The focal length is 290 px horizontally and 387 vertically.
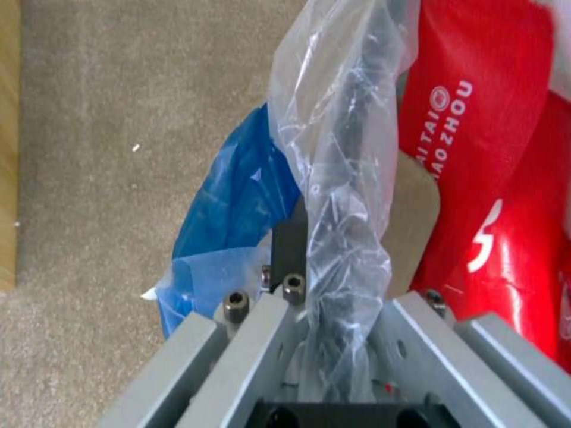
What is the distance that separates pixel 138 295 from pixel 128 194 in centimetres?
11.7

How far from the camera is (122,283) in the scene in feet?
1.30

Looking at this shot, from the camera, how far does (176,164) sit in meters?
0.47

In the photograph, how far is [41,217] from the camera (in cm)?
39.5

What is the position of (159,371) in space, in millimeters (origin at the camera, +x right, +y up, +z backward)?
(-31, -29, -71)

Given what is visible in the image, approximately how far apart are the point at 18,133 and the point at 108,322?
0.834ft

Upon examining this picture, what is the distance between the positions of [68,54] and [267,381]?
22.88 inches

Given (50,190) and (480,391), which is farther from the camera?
(50,190)

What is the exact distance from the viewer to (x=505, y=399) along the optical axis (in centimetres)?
6.2

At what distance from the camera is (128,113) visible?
1.547ft

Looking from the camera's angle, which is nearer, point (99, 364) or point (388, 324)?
point (388, 324)

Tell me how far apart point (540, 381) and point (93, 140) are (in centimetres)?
52.9

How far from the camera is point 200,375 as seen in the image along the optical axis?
0.08m

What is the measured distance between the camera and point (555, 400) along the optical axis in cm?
6.4

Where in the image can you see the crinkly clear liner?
(342, 178)

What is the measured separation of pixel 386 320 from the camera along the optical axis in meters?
0.09

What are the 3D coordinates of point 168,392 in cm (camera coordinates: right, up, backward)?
(-2.7, -3.1, -6.6)

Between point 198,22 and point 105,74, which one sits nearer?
point 105,74
